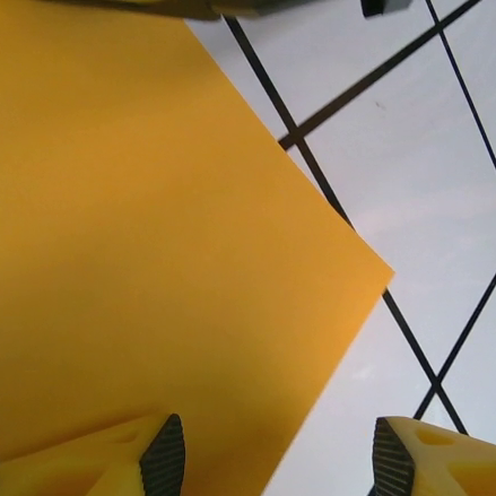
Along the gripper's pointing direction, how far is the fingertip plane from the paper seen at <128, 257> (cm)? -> 1.9
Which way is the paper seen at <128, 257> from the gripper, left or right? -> left
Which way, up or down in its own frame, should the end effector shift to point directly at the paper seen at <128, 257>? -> up
